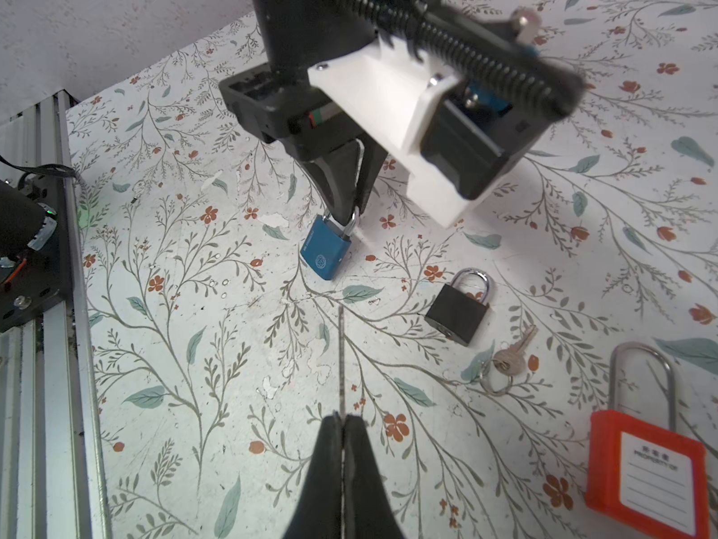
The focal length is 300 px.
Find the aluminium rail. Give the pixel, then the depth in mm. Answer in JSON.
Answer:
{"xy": [51, 327], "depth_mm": 261}

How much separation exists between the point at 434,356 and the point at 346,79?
164mm

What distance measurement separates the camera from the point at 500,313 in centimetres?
21.4

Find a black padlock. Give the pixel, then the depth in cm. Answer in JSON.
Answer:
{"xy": [457, 310], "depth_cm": 20.7}

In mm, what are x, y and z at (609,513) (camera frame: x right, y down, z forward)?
(117, 107, 150)

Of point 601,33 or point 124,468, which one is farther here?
point 601,33

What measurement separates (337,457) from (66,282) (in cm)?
34.1

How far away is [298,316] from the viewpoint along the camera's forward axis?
0.233 meters

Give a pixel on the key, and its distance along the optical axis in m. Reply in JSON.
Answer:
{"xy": [341, 360], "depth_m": 0.214}

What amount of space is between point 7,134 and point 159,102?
254 millimetres

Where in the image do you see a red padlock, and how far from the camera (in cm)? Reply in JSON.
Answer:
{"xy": [648, 466], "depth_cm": 15.5}

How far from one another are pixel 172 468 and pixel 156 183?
273mm

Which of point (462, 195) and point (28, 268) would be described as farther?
point (28, 268)

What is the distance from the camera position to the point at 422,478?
17.9 centimetres

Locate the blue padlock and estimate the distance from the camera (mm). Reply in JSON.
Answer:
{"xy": [326, 252], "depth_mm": 233}

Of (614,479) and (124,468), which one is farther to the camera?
(124,468)

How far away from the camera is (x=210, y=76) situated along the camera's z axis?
1.350 ft

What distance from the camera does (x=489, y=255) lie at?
234 mm

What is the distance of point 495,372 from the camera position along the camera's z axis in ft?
0.652

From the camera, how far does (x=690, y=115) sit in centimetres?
26.5

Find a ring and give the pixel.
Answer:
[501,392]

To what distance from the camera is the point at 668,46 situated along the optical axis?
0.997 feet

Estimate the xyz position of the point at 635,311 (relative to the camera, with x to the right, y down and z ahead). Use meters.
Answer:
(0.177, 0.025, 0.203)
